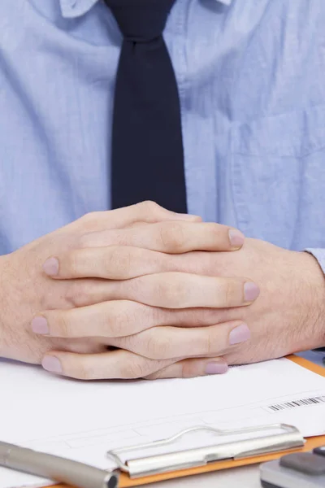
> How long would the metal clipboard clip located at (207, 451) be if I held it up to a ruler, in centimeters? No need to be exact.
around 11 cm
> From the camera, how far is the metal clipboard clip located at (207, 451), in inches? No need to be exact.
around 24 in
